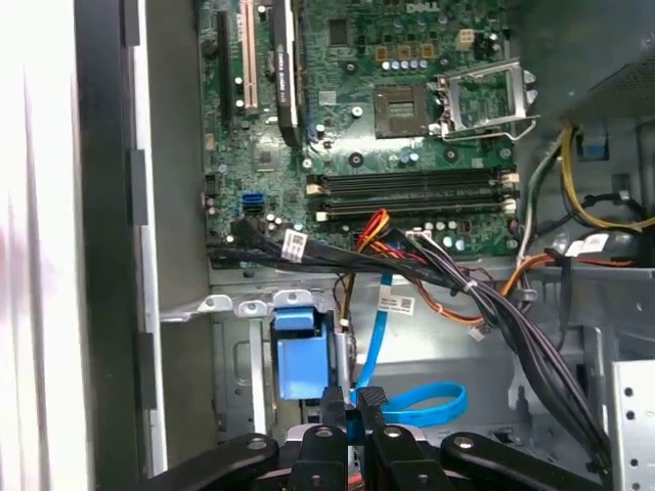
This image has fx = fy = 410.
Operator: In this picture, how far from the camera is the spot at [280, 177]? Use a full sentence.
Robot: Relative to the camera, the spot at [280, 177] sits at a depth of 32.0 centimetres.
Operator: In this picture, how far from the camera is the spot at [25, 207]? Use a full sentence.
Robot: Relative to the camera, the spot at [25, 207] sits at a depth of 33.9 centimetres.
Operator: In this picture, how far from the camera is the spot at [576, 388]? Use a full sentence.
Robot: Relative to the camera, the spot at [576, 388] sits at a depth of 21.5 centimetres.
Operator: In this picture, how far from the camera is the spot at [387, 272]? Use a full sentence.
Robot: Relative to the camera, the spot at [387, 272] sits at a depth of 25.5 centimetres.
Operator: In this picture, how far from the camera is the spot at [415, 261]? Use a full sentence.
Robot: Relative to the camera, the spot at [415, 261] sits at a depth of 26.4 centimetres.
